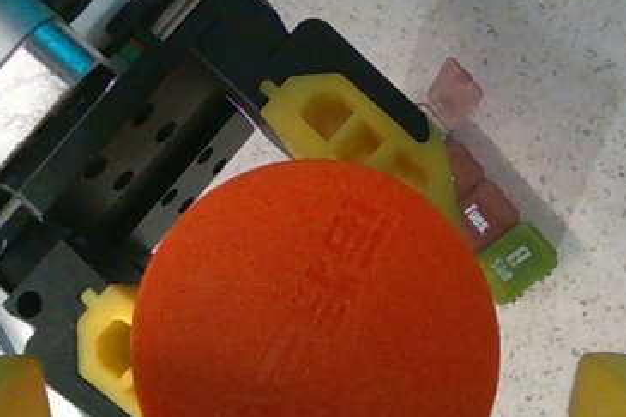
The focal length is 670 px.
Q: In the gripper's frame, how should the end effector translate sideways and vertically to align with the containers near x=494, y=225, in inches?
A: It's 4.0 inches right and 5.0 inches down.
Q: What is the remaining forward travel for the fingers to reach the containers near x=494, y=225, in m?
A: 0.230 meters forward.
